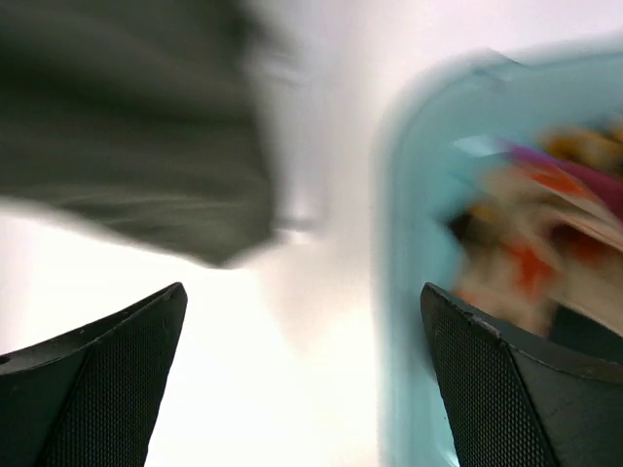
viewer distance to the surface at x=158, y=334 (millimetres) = 121
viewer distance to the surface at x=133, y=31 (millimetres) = 196
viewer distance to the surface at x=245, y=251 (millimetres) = 372
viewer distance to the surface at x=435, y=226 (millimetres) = 343
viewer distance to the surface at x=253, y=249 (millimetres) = 376
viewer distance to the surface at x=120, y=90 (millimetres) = 184
